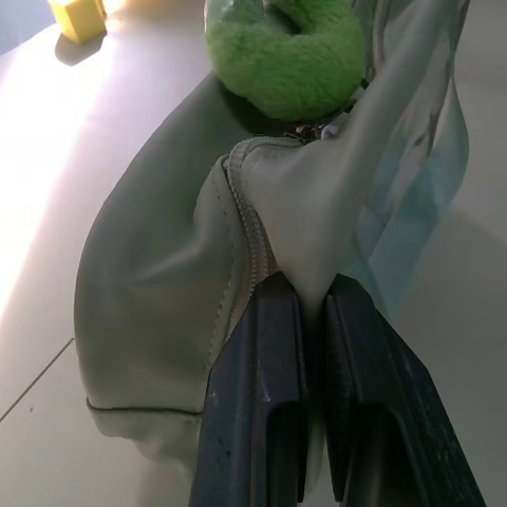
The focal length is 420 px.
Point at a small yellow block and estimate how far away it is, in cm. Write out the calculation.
Position in the image: (78, 16)
Opposite edges: (57, 22), (105, 22)
Span in the image = 105 - 57 = 48 px
Actual span ~ 5.5 cm
Depth = focal length * actual span / span in the image = 420 * 5.5 / 48 = 48.1 cm
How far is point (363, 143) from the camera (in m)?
0.091
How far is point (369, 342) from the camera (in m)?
0.068
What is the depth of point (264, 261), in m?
0.099
